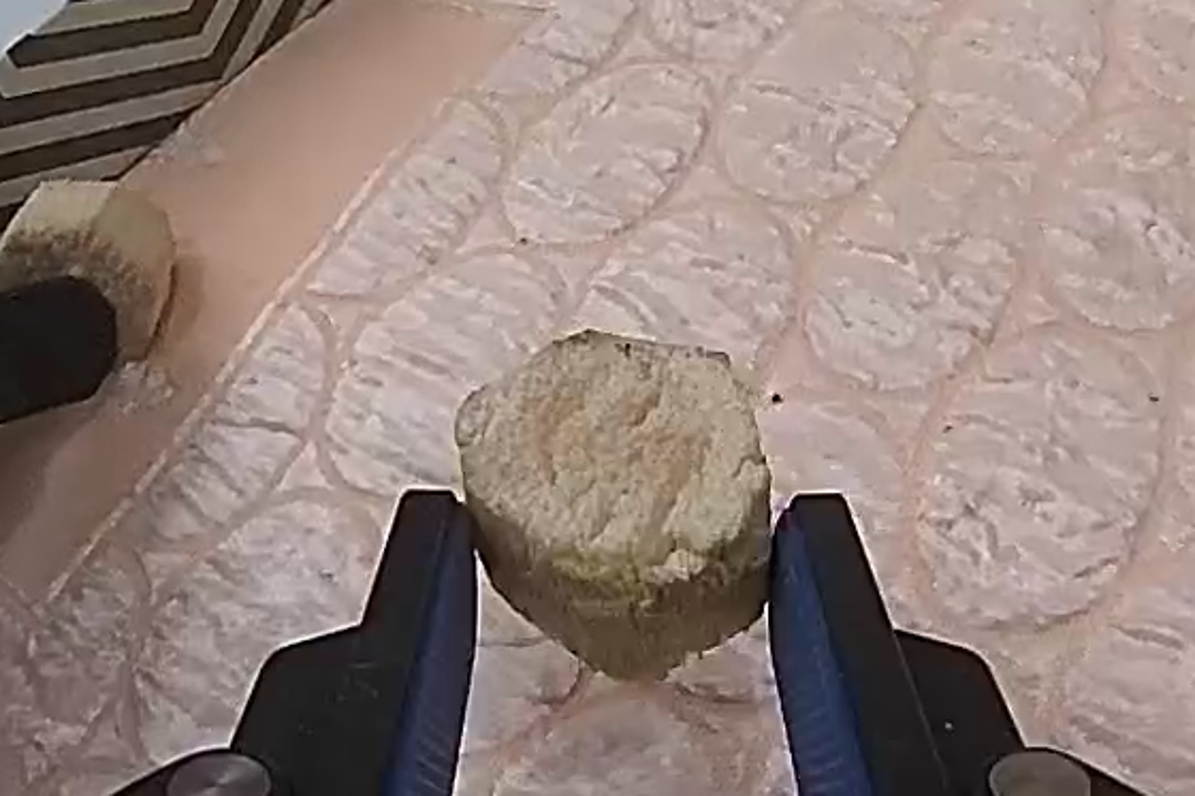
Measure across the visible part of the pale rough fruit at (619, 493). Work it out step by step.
True span ≈ 3.4 cm
Edges: (578, 333), (665, 671)
Span in the image = √((665 - 578)² + (671 - 333)²) = 349 px
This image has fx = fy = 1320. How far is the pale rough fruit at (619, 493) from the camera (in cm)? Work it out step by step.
Depth = focal length × true span / span in the image = 1320 × 3.4 / 349 = 12.9 cm
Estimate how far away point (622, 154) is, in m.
0.21
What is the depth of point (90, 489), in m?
0.18
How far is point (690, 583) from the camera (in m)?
0.11
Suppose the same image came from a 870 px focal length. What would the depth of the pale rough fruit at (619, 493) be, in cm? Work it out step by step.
Depth = focal length × true span / span in the image = 870 × 3.4 / 349 = 8.5 cm
